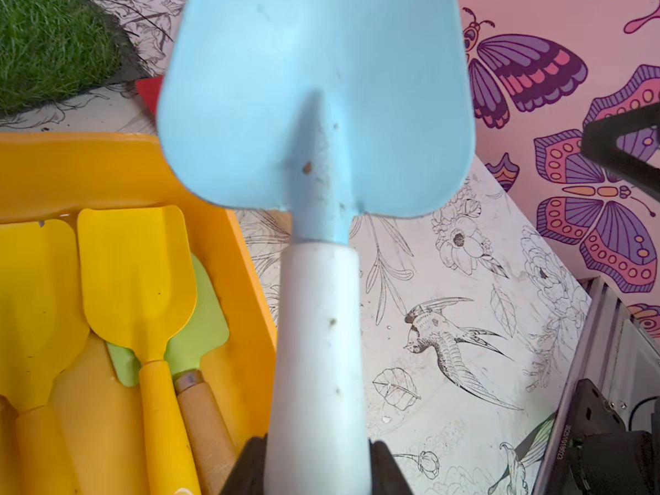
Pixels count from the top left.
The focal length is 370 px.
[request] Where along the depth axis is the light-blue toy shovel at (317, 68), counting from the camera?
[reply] About 3.3 in from the camera.
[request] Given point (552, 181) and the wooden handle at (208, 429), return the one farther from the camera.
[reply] Point (552, 181), by depth.
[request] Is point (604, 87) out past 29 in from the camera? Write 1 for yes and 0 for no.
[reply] 0
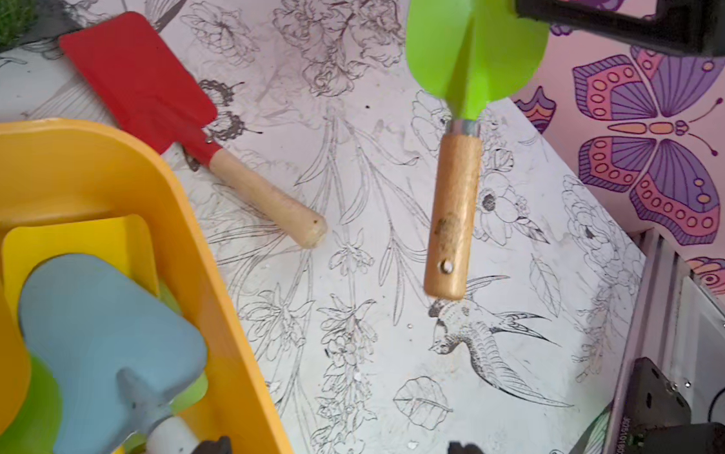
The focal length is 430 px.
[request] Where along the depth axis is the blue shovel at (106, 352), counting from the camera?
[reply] About 7.8 in from the camera.
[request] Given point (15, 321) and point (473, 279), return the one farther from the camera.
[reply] Point (473, 279), by depth.
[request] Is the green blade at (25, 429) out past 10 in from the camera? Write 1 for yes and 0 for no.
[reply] 0
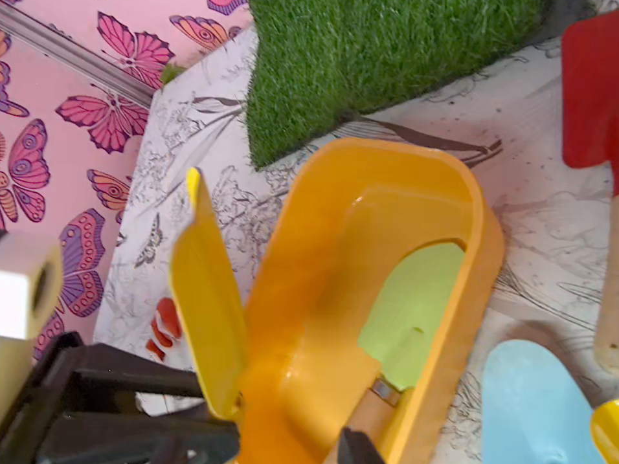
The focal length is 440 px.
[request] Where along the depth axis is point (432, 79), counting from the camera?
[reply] About 14.1 in from the camera.
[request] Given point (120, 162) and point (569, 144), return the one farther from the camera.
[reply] Point (120, 162), by depth.
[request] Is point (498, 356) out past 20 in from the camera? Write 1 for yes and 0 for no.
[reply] 0
